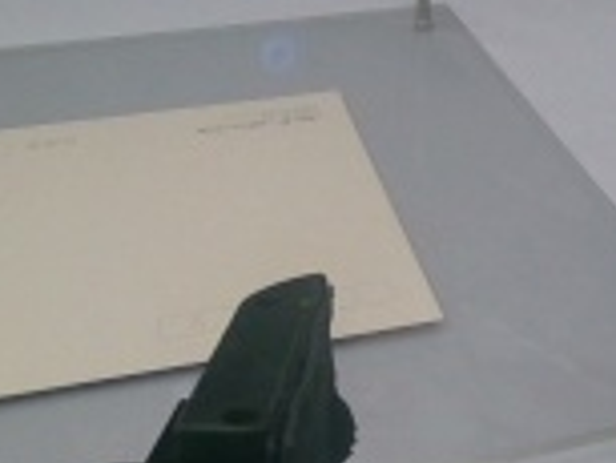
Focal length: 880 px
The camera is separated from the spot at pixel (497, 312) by 22.9cm.
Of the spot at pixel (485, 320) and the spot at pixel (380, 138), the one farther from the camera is the spot at pixel (380, 138).
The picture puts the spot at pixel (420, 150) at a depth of 29.7cm.
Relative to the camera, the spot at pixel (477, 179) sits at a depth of 28.2cm.
